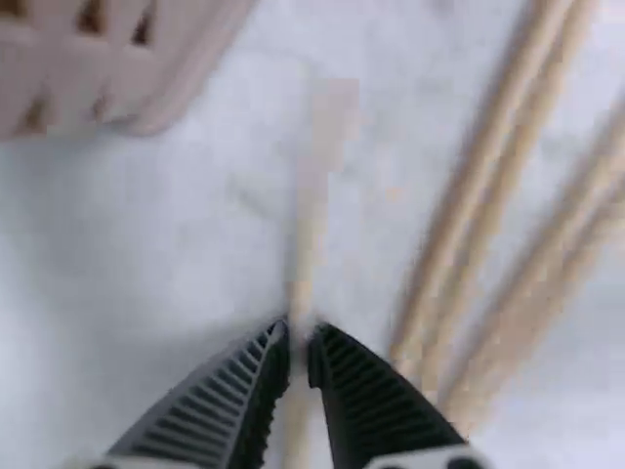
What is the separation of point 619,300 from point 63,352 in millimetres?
153

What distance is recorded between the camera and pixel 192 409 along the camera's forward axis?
9.0 cm

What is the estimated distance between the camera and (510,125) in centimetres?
10.1

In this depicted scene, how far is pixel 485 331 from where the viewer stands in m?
0.122

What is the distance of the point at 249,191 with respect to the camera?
10.9 cm

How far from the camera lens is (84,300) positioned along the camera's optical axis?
0.397ft

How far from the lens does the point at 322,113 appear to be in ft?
0.333

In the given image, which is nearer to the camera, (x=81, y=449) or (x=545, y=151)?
(x=545, y=151)

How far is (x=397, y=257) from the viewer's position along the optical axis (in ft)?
0.376

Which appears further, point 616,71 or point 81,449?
point 81,449

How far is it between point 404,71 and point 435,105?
10mm

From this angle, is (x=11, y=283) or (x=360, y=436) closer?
(x=360, y=436)

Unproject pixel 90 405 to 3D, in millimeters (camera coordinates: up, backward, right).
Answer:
(-51, -135, -68)

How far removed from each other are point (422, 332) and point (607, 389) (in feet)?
0.186

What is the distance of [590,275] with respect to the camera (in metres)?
0.113

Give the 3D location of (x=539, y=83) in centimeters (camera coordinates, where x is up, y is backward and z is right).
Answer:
(3.4, -9.8, 5.0)

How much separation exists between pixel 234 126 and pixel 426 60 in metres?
0.045

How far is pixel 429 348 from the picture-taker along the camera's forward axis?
124mm

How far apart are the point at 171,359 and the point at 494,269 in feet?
0.305

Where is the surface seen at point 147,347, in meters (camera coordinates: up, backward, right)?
(-0.031, -0.126, -0.047)
